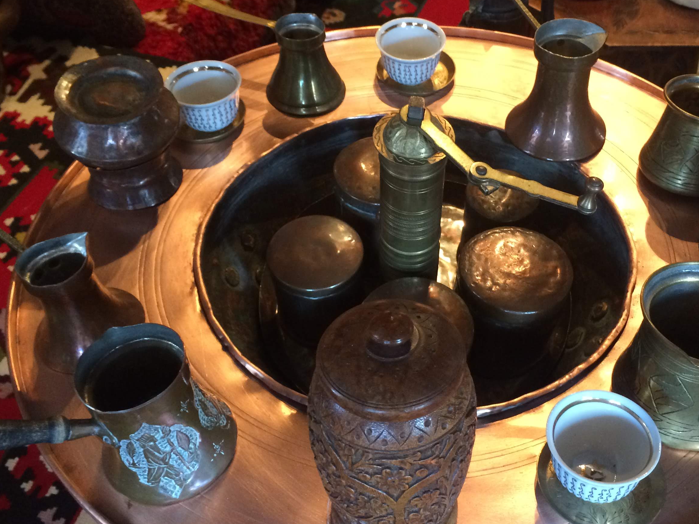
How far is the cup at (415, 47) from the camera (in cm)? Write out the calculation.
Opposite edges: (375, 39), (445, 39)
Physical size ≈ 6.6 cm
Apparent size = 445 − 375 = 70 px
Focal length ≈ 820 px
Distance = focal length × physical size ÷ apparent size = 820 × 6.6 ÷ 70 = 77.3 cm
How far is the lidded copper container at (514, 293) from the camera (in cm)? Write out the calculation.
Opposite edges: (512, 226), (512, 377)
Physical size ≈ 11.5 cm
Apparent size = 377 − 226 = 151 px
Distance = focal length × physical size ÷ apparent size = 820 × 11.5 ÷ 151 = 62.5 cm
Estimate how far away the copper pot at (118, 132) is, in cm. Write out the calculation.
Opposite edges: (117, 54), (117, 209)
Physical size ≈ 12.5 cm
Apparent size = 209 − 54 = 155 px
Distance = focal length × physical size ÷ apparent size = 820 × 12.5 ÷ 155 = 66.1 cm
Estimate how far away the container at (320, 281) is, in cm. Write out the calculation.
Opposite edges: (314, 215), (315, 347)
Physical size ≈ 10.4 cm
Apparent size = √((315 − 314)² + (347 − 215)²) = 132 px
Distance = focal length × physical size ÷ apparent size = 820 × 10.4 ÷ 132 = 64.6 cm
